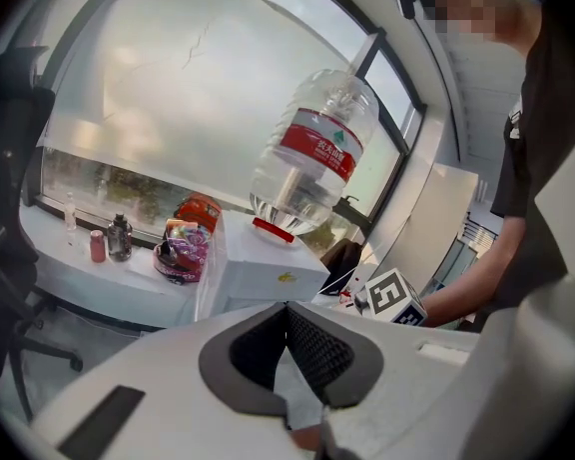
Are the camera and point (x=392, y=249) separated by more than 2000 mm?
Nope

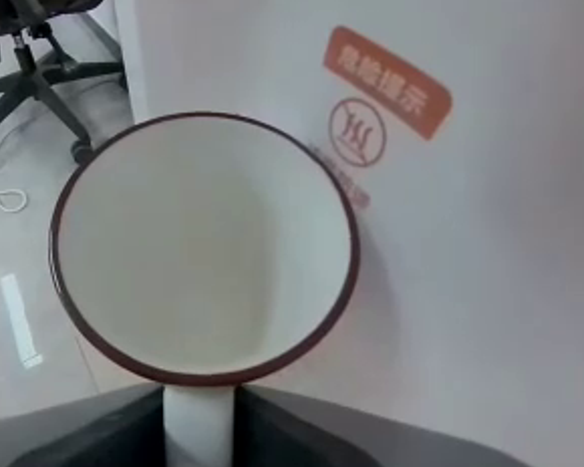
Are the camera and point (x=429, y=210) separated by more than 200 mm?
Nope

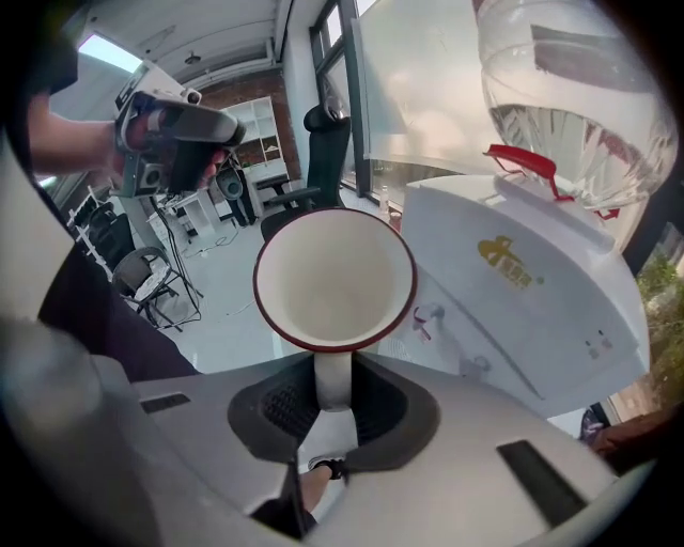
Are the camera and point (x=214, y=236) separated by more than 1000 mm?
Yep

